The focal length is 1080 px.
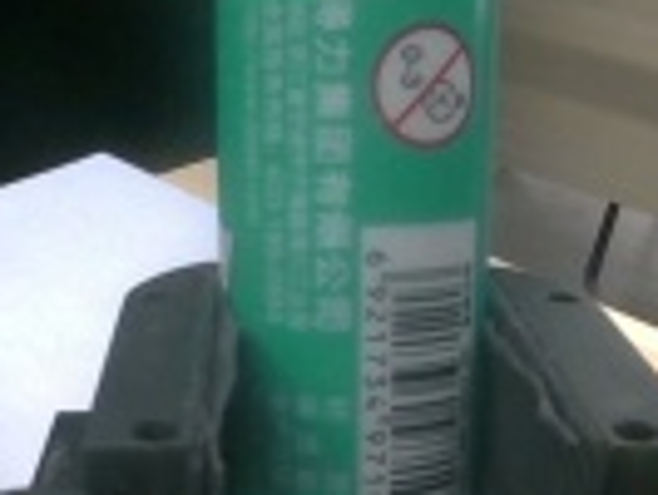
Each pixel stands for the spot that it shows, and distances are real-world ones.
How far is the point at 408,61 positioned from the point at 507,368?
26mm

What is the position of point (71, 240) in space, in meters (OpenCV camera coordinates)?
(-0.121, -0.003, 0.497)

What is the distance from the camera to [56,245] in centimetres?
49.0

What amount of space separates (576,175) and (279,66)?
160.0cm

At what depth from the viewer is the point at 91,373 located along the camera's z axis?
15.70 inches

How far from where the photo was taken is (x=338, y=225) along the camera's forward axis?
0.289ft

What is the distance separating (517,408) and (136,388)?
30 millimetres

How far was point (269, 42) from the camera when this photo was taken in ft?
0.288

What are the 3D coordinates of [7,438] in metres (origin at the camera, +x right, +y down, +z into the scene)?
(-0.111, 0.066, 0.361)

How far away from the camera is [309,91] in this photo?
0.087 metres

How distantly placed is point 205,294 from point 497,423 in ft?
0.091

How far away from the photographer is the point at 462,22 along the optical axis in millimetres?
89

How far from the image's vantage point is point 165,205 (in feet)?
1.747

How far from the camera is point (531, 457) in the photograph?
0.272ft

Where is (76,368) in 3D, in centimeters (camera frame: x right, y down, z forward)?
(-9.6, 4.6, 40.3)

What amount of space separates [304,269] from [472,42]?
0.076 feet

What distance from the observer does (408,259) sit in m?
0.089
